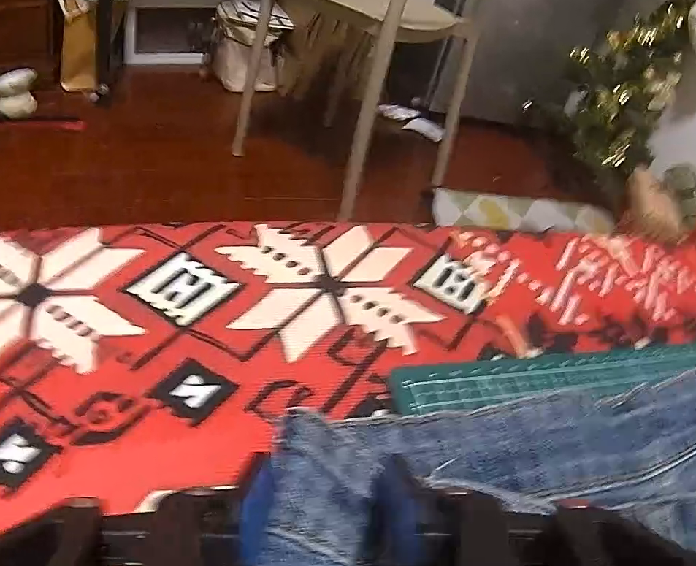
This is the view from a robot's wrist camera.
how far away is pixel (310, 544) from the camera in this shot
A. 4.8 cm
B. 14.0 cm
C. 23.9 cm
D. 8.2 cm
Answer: B
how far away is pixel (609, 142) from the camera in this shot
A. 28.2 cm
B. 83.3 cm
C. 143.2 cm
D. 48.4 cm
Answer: C
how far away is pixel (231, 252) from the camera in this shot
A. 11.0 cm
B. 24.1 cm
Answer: B
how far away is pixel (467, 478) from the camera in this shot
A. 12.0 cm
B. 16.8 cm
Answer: B
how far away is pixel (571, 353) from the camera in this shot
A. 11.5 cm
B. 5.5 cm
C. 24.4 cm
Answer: C
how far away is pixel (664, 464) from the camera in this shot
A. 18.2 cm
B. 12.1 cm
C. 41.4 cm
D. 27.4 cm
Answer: A
